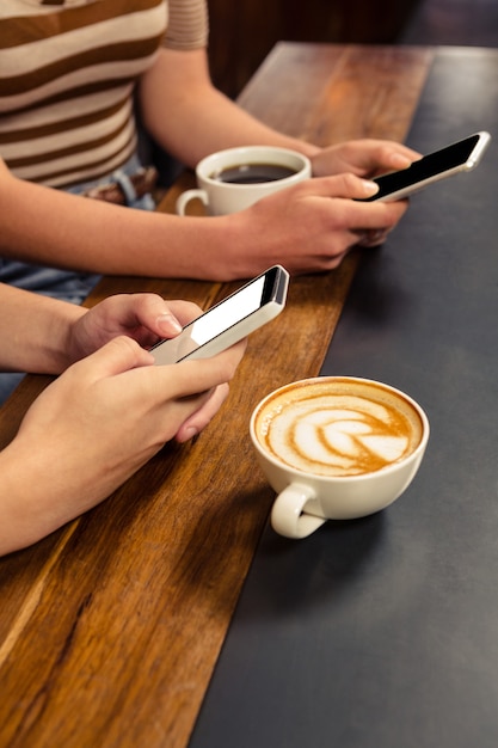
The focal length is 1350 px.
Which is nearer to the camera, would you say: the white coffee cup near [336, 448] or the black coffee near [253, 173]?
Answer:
The white coffee cup.
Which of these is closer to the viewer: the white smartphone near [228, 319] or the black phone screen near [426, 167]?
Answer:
The white smartphone.
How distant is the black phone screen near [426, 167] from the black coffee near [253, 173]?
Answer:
Approx. 19.2 centimetres.
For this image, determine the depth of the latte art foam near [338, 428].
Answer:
Approx. 80.8 centimetres.
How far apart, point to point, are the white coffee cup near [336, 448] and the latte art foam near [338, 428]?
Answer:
Approx. 2.0 centimetres.
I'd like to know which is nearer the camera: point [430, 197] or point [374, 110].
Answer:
Point [430, 197].
